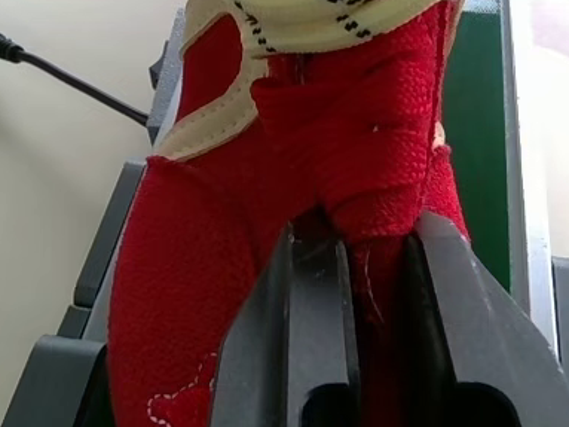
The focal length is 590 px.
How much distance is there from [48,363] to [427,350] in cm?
7.7

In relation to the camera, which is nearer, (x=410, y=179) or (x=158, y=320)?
(x=410, y=179)

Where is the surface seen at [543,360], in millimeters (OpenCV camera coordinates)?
(28, 16, 62)

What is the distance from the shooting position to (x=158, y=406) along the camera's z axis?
101 mm

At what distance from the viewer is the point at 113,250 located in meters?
0.128

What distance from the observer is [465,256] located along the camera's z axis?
7.5 cm

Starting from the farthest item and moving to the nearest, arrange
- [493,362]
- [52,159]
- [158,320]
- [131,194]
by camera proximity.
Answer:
[52,159] > [131,194] > [158,320] > [493,362]

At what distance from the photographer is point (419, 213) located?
3.23 inches

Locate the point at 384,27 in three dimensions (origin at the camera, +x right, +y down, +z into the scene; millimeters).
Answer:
(13, -24, 74)

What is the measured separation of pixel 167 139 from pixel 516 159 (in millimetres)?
79

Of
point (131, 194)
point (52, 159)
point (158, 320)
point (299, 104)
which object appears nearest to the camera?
point (299, 104)

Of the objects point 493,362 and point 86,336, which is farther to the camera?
point 86,336

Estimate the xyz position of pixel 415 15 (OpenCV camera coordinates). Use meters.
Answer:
(0.017, -0.026, 0.074)

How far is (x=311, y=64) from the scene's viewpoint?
3.26 inches

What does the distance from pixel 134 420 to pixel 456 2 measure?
8.6cm

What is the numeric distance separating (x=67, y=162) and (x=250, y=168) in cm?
11.8

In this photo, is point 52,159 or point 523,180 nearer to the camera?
point 523,180

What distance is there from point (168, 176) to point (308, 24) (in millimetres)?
53

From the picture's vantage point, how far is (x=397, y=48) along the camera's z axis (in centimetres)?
7.6

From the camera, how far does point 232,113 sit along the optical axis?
0.111 meters

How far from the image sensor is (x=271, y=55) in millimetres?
86

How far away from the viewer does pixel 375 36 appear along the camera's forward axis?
75 mm
